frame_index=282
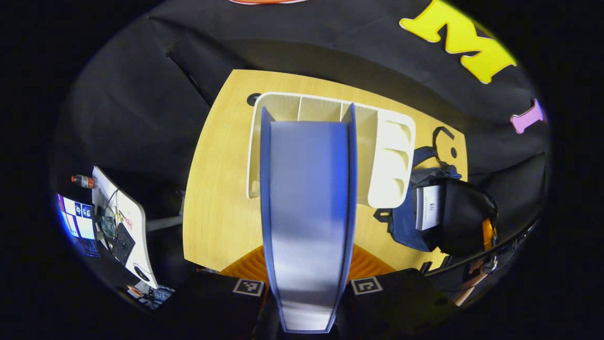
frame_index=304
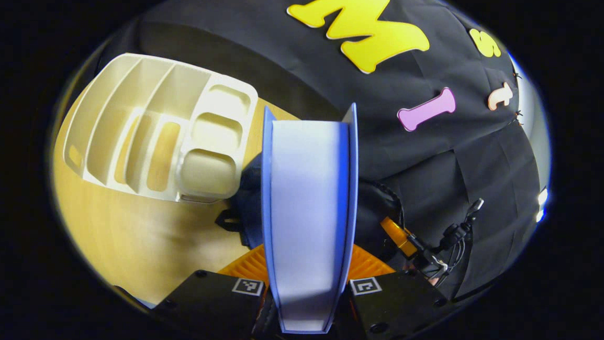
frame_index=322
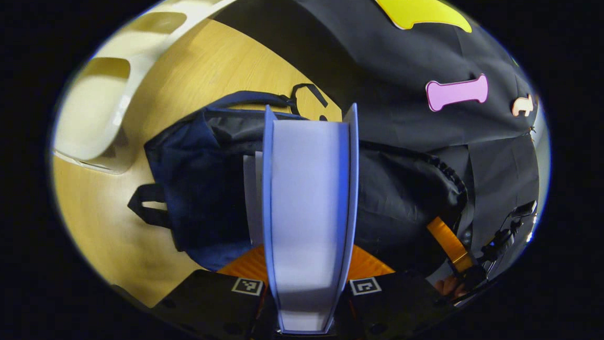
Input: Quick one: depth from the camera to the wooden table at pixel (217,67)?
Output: approx. 235 mm
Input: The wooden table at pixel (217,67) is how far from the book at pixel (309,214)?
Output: approx. 344 mm
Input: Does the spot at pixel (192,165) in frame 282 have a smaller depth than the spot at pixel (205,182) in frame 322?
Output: no
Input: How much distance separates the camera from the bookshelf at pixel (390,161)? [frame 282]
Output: approx. 327 mm
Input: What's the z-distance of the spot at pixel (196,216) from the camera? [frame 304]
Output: approx. 297 mm
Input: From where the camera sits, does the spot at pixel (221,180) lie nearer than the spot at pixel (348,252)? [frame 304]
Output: no
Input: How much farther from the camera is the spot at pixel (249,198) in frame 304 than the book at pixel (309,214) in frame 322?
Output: 298 mm
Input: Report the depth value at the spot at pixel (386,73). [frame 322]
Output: approx. 349 mm
